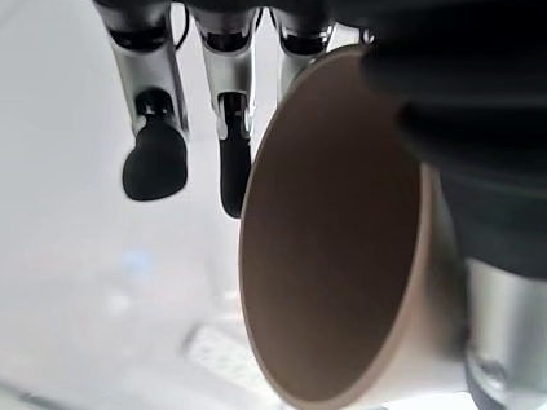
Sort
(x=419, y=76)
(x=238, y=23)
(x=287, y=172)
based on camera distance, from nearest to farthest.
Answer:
(x=419, y=76) < (x=238, y=23) < (x=287, y=172)

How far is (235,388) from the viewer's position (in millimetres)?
763

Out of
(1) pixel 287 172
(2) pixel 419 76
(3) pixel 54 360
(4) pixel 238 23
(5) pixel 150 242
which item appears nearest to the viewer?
(2) pixel 419 76

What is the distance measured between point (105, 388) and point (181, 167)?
0.676m

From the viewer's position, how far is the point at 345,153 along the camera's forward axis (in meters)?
0.132

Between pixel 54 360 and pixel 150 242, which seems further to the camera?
pixel 150 242

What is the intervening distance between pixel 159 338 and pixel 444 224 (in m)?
0.733

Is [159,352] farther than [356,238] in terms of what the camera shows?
Yes

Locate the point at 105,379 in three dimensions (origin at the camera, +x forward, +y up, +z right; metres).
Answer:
(0.670, -0.289, -0.277)

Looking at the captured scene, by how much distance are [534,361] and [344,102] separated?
80 mm

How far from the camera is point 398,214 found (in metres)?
0.141

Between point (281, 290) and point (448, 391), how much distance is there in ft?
0.205

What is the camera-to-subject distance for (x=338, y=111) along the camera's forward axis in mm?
120

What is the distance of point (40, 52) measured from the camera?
0.727m

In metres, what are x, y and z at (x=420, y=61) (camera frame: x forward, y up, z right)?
(0.054, 0.019, 0.020)

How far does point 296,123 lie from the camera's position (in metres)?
0.127

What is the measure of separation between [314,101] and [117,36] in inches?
2.17

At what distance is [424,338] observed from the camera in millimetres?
71

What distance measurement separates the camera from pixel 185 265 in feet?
2.524

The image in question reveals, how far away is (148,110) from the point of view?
12.4 cm

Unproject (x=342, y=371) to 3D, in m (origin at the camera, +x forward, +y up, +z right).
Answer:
(0.109, -0.046, 0.019)

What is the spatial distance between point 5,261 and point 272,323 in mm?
666
